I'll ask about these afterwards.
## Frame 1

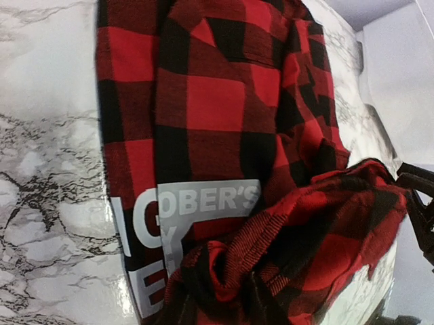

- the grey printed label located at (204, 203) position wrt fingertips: left by 0.013 m / up by 0.004 m / forward by 0.062 m
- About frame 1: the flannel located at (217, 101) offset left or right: left by 0.004 m
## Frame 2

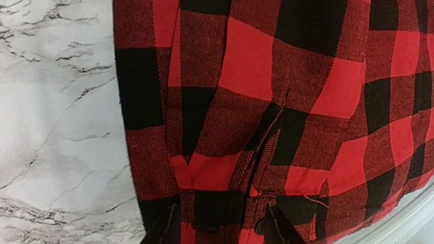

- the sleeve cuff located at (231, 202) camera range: 0.133 m
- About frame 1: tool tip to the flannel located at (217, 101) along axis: 0.089 m
